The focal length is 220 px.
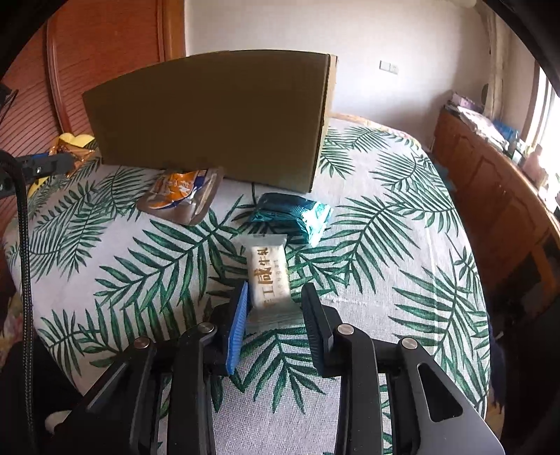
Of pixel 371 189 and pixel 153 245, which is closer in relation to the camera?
pixel 153 245

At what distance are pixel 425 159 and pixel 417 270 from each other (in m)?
0.240

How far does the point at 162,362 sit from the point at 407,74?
7.121 feet

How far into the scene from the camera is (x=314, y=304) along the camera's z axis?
93 mm

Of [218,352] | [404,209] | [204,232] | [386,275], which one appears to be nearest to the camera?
[218,352]

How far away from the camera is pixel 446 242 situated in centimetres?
15.7

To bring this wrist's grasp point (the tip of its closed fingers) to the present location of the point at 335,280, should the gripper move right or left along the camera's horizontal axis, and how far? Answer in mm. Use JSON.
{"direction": "right", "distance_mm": 39}

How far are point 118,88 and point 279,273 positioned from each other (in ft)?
0.778

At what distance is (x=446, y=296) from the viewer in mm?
121

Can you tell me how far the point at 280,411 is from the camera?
8.1 centimetres

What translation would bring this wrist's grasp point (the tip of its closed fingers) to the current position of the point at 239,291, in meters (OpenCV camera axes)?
(-0.018, -0.008, -0.027)

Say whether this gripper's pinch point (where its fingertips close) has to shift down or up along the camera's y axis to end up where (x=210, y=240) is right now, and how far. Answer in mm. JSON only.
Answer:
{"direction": "up", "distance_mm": 31}

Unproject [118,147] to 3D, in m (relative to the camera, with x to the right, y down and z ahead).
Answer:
(-0.199, -0.109, 0.207)

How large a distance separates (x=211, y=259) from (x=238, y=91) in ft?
0.408

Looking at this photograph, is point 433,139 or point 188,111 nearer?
point 188,111

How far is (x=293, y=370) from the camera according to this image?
9.7 cm

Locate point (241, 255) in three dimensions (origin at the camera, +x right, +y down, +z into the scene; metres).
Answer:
(-0.023, 0.016, 0.147)

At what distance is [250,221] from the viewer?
166mm

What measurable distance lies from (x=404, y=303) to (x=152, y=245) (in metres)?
0.189

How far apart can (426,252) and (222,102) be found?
20.8 centimetres

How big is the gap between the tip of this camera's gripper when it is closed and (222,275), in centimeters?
3.7

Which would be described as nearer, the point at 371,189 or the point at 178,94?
the point at 178,94

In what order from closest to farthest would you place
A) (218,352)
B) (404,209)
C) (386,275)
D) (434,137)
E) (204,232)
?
(218,352), (386,275), (204,232), (404,209), (434,137)

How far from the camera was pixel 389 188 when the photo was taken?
0.207 m

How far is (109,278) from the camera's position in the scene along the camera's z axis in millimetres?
126

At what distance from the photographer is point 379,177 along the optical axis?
21.9 cm

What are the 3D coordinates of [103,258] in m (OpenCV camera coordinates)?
(-0.142, 0.022, 0.137)
